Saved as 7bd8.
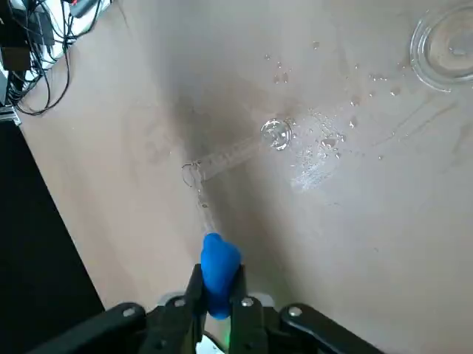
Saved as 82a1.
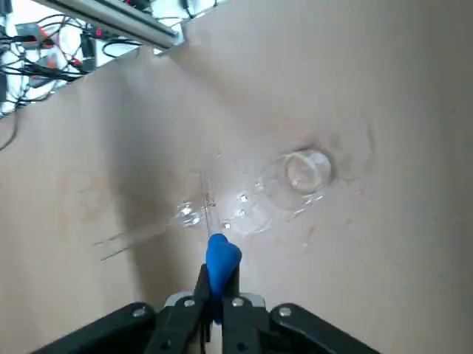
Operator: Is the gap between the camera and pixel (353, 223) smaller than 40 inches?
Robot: Yes.
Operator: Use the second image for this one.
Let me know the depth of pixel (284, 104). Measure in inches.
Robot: Close to 20.7 inches.
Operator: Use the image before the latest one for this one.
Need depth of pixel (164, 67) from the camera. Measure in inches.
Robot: Pixel (164, 67) sits about 24.8 inches away.
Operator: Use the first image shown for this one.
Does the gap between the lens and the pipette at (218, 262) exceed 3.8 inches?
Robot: Yes.
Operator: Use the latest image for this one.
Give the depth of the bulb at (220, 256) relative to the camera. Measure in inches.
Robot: I'd say 5.5 inches.
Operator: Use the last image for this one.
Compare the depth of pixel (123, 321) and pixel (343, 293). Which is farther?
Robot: It's pixel (343, 293).
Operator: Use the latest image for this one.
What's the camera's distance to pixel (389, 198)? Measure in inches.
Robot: Approximately 18.6 inches.
